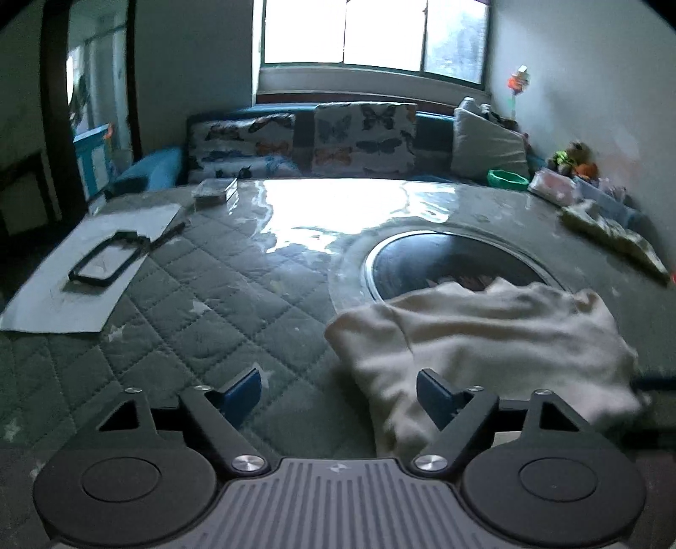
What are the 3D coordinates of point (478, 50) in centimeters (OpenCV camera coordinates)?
(130.6, -235.1, 208.2)

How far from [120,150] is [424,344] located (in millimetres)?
3851

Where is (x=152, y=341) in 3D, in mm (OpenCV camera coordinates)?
(-160, 37, 231)

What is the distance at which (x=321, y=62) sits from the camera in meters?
2.08

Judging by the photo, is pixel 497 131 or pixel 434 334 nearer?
pixel 434 334

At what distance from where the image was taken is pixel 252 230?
389 millimetres

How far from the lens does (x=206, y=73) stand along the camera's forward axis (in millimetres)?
1415

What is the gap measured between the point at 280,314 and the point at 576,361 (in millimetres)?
264

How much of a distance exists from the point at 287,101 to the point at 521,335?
2151mm

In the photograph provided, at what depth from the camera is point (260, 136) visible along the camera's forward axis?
153.4 cm

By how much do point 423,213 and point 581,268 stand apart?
0.27 meters

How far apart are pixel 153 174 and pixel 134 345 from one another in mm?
1222

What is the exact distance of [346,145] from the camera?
164.8 centimetres

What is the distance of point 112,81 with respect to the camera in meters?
2.33

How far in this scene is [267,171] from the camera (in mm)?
1491

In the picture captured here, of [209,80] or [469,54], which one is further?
[469,54]

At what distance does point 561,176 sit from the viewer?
600 mm

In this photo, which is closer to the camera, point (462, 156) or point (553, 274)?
point (553, 274)

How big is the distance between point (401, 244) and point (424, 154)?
1726 millimetres

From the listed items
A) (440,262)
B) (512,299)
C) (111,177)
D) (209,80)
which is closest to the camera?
(512,299)

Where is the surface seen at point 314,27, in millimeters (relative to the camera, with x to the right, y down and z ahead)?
(-218, -2229, 1877)

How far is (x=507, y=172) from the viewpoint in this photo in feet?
5.72

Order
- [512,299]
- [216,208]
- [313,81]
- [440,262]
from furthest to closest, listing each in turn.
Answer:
[313,81]
[216,208]
[440,262]
[512,299]
